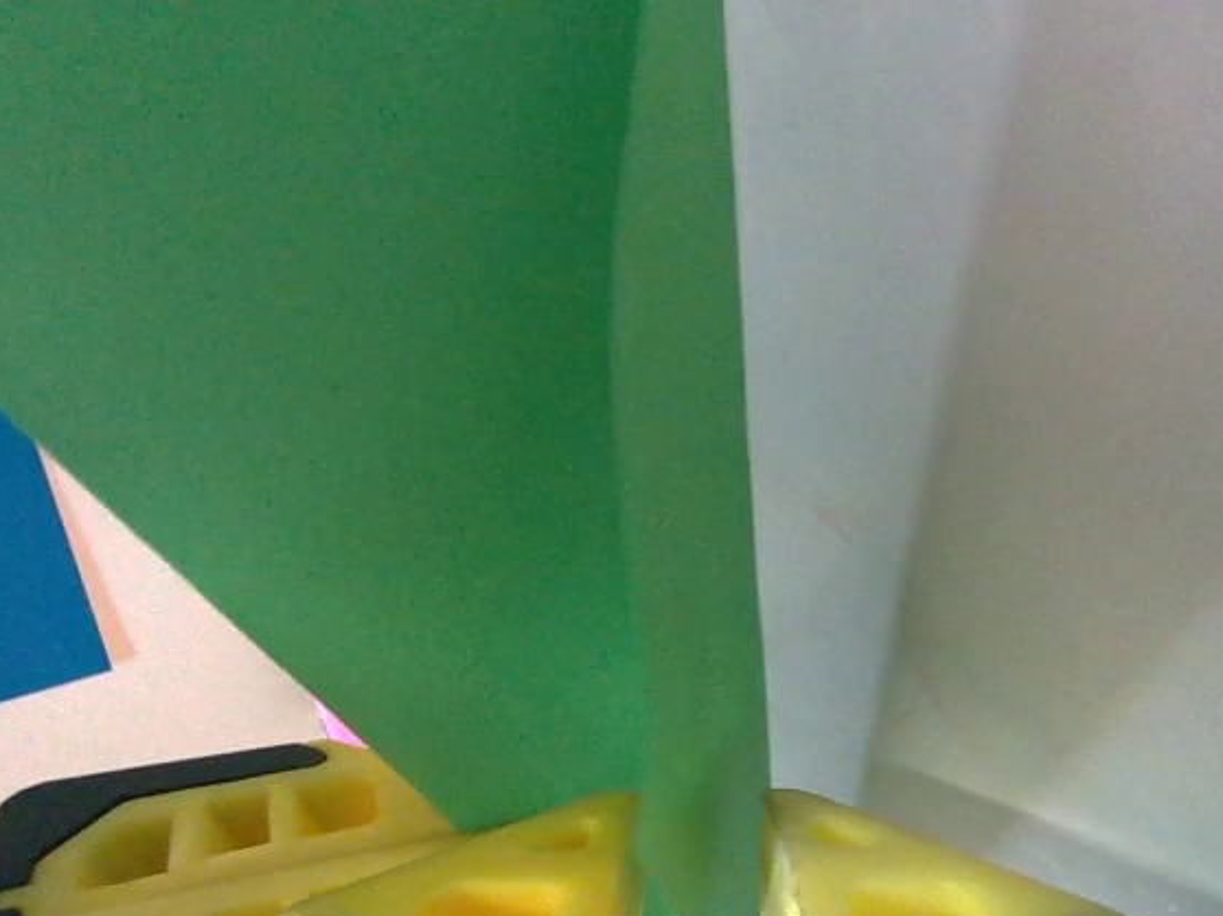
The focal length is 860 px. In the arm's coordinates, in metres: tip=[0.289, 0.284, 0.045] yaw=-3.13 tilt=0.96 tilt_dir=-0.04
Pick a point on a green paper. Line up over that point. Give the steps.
Green paper: pixel (367, 283)
Going straight down, the gripper lands at: (912, 727)
Error right in the image ≈ -0.031 m
Error up in the image ≈ 0.056 m
Image right, in the arm's axes = (cos(yaw), sin(yaw)) = (cos(-3.13), sin(-3.13)) = (-1.000, -0.012)
Image up, in the arm's axes = (-sin(yaw), cos(yaw)) = (0.012, -1.000)
Move = error right · image right + error up · image up = -0.031 · (-1.000, -0.012) + 0.056 · (0.012, -1.000) = (0.032, -0.056) m
Goal = tip + move = (0.289, 0.284) + (0.032, -0.056) = (0.321, 0.228) m
Distance to move = √(0.032² + (-0.056)²) = 0.064 m
Already lined up (within 0.02 m)? 0.064 ≥ 0.02, so no
